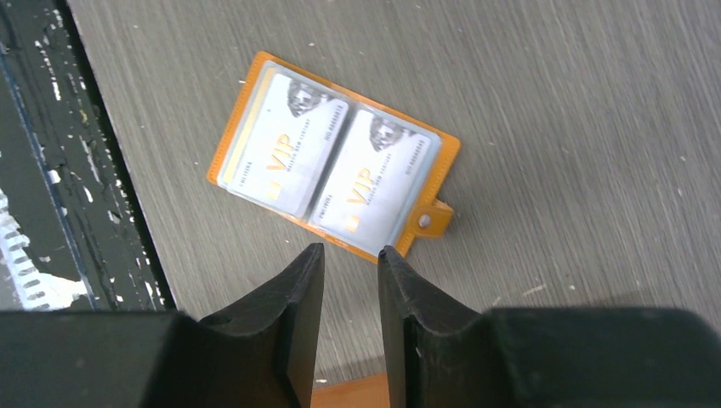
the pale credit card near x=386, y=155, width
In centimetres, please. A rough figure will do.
Around 6 cm, I'd say.
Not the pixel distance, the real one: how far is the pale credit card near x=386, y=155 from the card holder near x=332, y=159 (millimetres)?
I'd say 38 mm.
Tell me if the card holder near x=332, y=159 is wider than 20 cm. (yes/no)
No
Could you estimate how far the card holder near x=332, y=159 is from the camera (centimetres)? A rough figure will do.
The depth is 25 cm.
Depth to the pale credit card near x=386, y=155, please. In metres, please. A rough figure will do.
Its depth is about 0.25 m.
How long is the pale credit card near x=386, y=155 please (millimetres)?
Roughly 91 mm.
